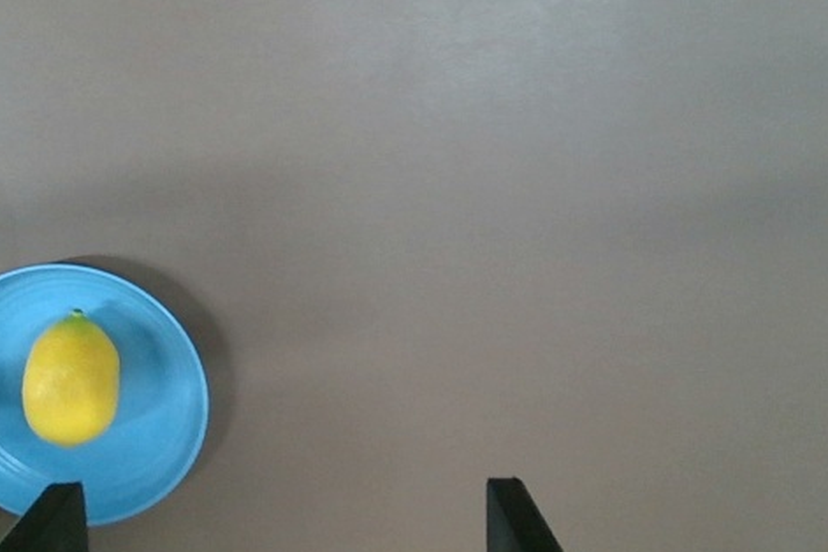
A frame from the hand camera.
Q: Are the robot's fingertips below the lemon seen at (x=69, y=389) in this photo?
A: yes
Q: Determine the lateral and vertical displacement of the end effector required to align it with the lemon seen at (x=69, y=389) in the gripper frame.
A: left: 15.5 cm and down: 6.6 cm
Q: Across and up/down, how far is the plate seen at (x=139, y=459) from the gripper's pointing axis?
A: left: 12.8 cm and down: 13.8 cm
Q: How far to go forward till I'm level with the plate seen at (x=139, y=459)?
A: 32.2 cm
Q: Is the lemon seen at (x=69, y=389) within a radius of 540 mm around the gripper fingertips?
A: yes
